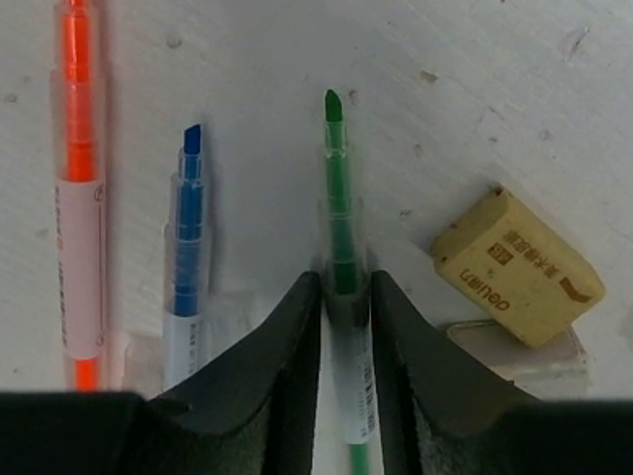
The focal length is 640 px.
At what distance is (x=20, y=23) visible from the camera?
0.122 meters

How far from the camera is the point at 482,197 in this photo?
13.8 centimetres

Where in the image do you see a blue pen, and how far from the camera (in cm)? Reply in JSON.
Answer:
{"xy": [187, 233], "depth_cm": 14.2}

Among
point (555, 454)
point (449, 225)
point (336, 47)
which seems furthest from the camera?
point (449, 225)

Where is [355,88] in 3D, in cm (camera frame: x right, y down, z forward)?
(0.8, -3.0, 12.6)

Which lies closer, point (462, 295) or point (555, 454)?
point (555, 454)

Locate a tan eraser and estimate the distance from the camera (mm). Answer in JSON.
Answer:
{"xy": [516, 267], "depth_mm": 133}

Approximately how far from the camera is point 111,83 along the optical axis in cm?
12.7

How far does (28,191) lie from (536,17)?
112 mm

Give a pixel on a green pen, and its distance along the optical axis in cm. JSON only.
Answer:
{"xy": [337, 176], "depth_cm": 13.5}

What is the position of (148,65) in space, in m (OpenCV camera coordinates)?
(-0.033, -0.034, 0.125)

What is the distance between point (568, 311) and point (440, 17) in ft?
0.228

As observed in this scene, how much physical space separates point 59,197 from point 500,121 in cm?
9.3

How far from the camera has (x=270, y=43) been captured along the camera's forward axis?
0.121m

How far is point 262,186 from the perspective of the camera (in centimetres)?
13.8

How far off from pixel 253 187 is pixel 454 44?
0.051 m

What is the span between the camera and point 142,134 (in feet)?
0.436

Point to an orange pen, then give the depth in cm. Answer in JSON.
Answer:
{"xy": [77, 168], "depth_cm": 13.1}

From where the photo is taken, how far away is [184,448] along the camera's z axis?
43 millimetres

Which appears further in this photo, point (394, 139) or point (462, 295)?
point (462, 295)

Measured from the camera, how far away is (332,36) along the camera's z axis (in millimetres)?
120
